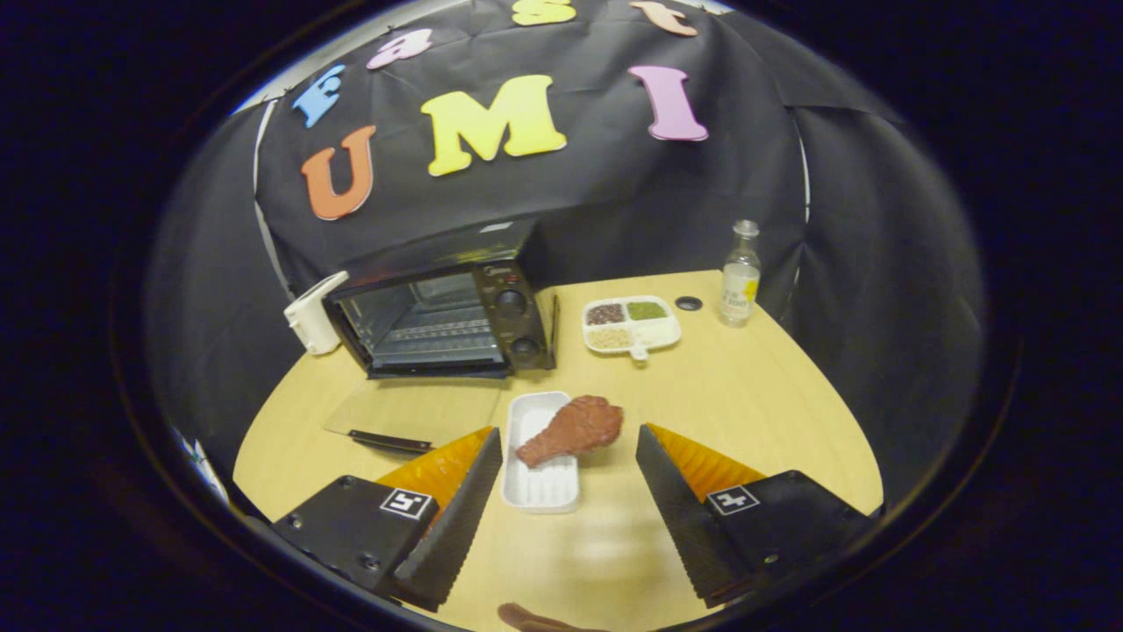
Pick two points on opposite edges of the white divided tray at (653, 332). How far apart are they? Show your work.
Real span ≈ 16.2 cm
Opposite edges: (582, 328), (680, 328)
Apparent span = 680 - 582 = 98 px
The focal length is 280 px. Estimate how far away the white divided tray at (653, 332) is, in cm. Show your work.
Distance from the camera = focal length × real span / apparent span = 280 × 16.2 / 98 = 46.3 cm
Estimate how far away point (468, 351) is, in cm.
41.4
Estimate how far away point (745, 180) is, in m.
0.572
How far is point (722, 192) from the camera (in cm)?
60.3
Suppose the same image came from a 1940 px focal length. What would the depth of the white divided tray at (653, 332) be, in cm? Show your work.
Distance from the camera = focal length × real span / apparent span = 1940 × 16.2 / 98 = 320.7 cm
